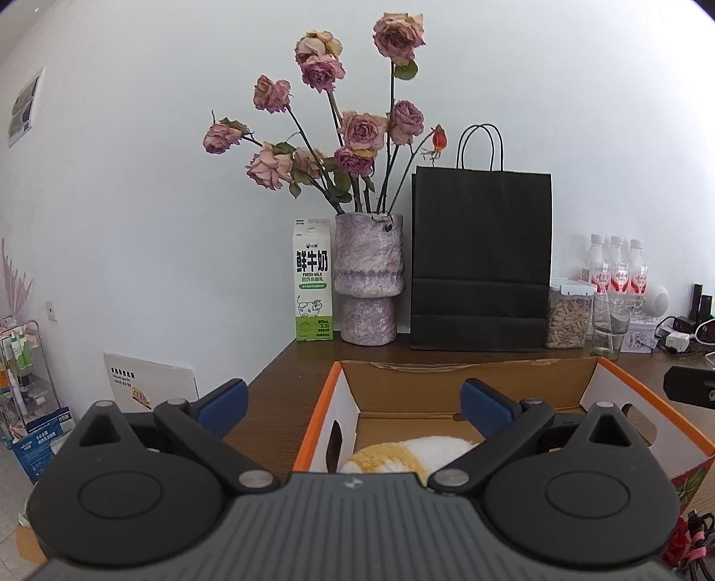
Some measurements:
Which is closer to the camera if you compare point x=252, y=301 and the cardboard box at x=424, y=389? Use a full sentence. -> Weighing point x=252, y=301 against the cardboard box at x=424, y=389 for camera distance, the nearer is the cardboard box at x=424, y=389.
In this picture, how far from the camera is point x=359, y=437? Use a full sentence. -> The estimated depth of point x=359, y=437 from the camera is 337 mm.
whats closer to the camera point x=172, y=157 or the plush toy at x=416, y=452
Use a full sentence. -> Weighing point x=172, y=157 against the plush toy at x=416, y=452 for camera distance, the nearer is the plush toy at x=416, y=452.
